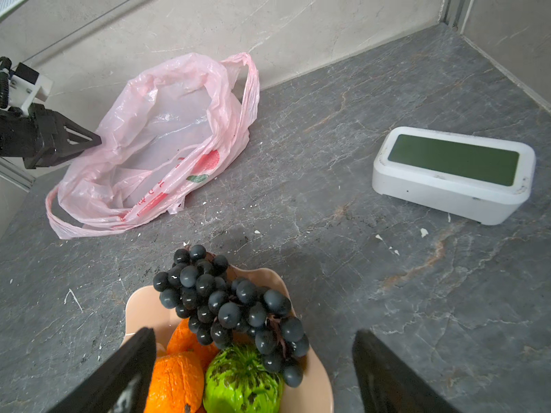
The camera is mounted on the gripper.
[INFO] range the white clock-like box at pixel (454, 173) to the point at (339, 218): 13 centimetres
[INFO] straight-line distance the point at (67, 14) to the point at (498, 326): 76 centimetres
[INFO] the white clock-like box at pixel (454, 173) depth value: 26 centimetres
